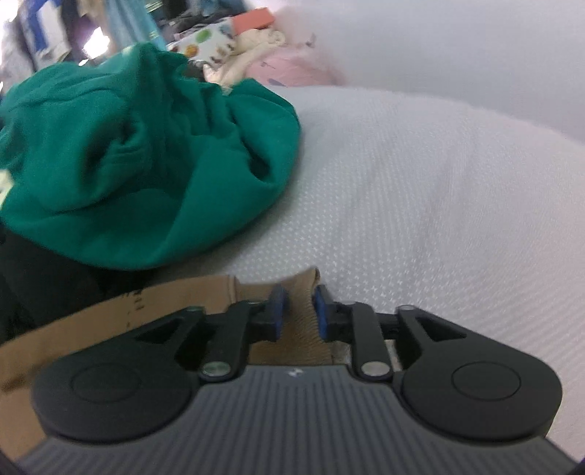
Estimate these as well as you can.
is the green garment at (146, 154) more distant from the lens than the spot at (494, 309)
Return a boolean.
True
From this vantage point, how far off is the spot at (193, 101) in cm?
Close to 26 centimetres.
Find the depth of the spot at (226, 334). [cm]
The camera is 7 centimetres from the spot at (226, 334).
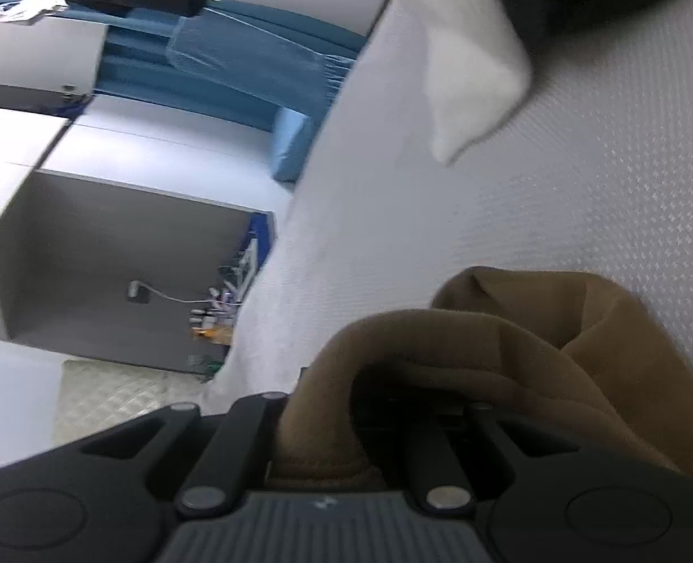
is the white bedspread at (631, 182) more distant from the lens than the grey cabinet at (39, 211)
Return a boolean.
False
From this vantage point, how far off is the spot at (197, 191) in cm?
Close to 138 centimetres.
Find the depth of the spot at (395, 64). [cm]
The camera is 39 centimetres from the spot at (395, 64).
